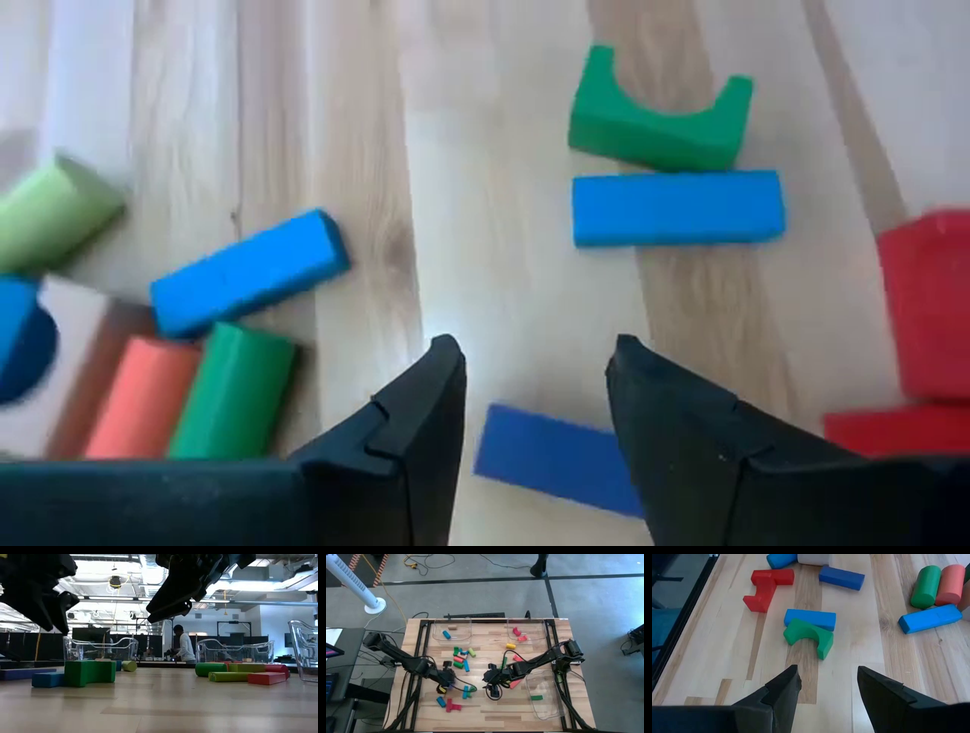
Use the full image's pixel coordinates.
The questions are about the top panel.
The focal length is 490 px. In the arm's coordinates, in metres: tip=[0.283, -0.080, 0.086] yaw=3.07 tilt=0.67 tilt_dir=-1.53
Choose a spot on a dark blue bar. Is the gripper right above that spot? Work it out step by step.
Dark blue bar: at (555, 456)
Spot straight below the gripper: (538, 394)
Gap right in the picture ≈ 0.006 m
Gap up in the picture ≈ -0.022 m
Picture right, in the arm's axes = (cos(yaw), sin(yaw)) = (cos(3.07), sin(3.07)) = (-0.997, 0.072)
Picture up, in the arm's axes = (-sin(yaw), cos(yaw)) = (-0.072, -0.997)
Move = gap right · picture right + gap up · picture up = 0.006 · (-0.997, 0.072) + (-0.022) · (-0.072, -0.997) = (-0.004, 0.022) m
Goal = tip + move = (0.283, -0.080) + (-0.004, 0.022) = (0.279, -0.058) m
Distance to move = √((-0.004)² + 0.022²) = 0.022 m
Lined up (within 0.02 m)? 0.022 ≥ 0.02, so no
